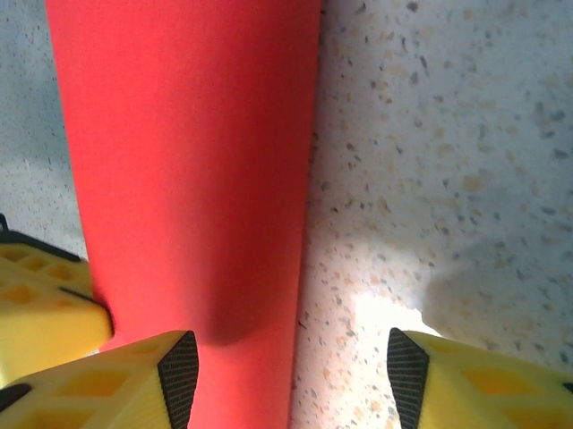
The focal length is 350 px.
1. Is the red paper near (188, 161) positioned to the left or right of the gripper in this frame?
left
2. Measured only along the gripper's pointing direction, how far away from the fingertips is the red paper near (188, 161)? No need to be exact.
~22 millimeters
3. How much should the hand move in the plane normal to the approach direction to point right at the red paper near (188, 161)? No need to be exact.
left: 28 millimeters / up: 45 millimeters
